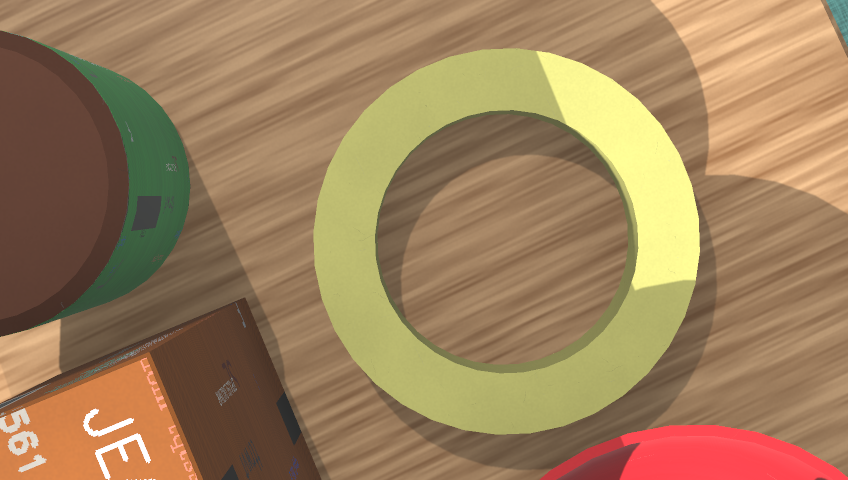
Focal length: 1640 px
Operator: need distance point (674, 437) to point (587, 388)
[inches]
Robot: 1.2
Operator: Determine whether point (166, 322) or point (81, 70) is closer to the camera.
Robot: point (81, 70)
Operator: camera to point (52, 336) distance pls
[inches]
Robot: 19.6
